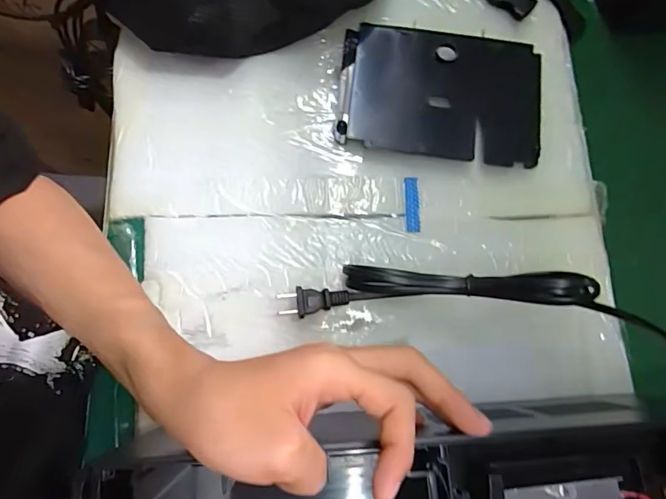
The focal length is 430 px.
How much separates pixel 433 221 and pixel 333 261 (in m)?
0.09

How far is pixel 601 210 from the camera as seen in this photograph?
0.39 m

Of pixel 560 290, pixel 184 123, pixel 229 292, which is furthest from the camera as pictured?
pixel 184 123

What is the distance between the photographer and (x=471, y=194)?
372 millimetres

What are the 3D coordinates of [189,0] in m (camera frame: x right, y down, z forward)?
(-0.112, -0.193, 0.331)

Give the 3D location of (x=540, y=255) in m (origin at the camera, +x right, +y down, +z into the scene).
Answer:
(0.179, 0.005, 0.366)

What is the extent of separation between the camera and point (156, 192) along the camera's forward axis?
36.4cm

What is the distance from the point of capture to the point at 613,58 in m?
0.47

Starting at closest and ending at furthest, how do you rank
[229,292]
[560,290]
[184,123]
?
1. [560,290]
2. [229,292]
3. [184,123]

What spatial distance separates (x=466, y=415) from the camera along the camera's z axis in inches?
8.28

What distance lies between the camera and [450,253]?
363mm

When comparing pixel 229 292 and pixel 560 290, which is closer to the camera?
pixel 560 290

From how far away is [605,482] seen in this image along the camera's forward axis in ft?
0.72

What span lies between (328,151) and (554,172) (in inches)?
8.07

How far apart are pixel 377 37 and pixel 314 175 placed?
0.476ft

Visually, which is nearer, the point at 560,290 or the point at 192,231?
the point at 560,290

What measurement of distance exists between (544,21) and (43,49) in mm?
643

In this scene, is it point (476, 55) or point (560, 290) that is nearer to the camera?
point (560, 290)

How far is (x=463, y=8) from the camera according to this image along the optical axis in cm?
41.8

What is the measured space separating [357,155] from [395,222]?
0.227 ft

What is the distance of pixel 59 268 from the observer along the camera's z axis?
0.25 metres

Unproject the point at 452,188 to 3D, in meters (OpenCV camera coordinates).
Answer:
(0.104, -0.053, 0.370)

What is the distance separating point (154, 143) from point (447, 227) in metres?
0.27
